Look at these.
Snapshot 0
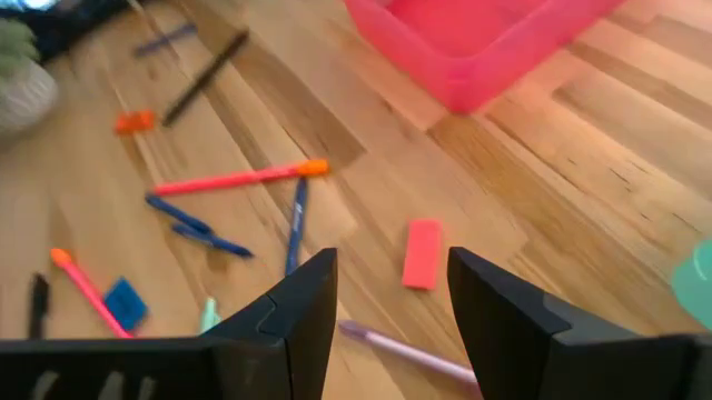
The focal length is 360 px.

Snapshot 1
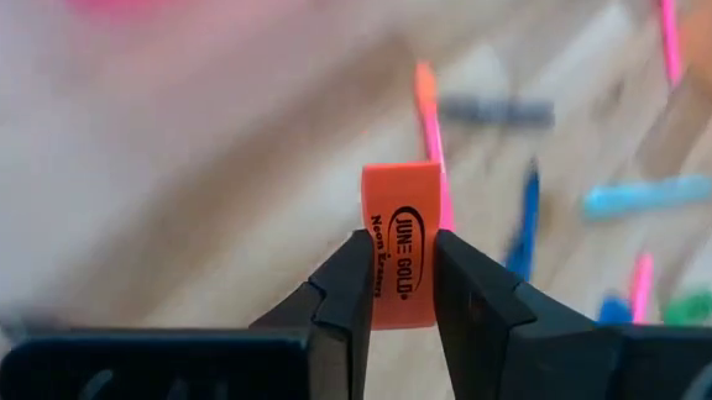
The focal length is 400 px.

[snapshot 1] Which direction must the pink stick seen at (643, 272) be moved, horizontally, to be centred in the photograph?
left
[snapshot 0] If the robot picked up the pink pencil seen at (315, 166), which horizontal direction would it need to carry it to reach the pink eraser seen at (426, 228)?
right
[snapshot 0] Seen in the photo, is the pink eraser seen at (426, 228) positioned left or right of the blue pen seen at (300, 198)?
right
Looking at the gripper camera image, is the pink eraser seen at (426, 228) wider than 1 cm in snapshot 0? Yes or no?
yes
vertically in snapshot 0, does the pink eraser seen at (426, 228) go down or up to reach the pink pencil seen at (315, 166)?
up
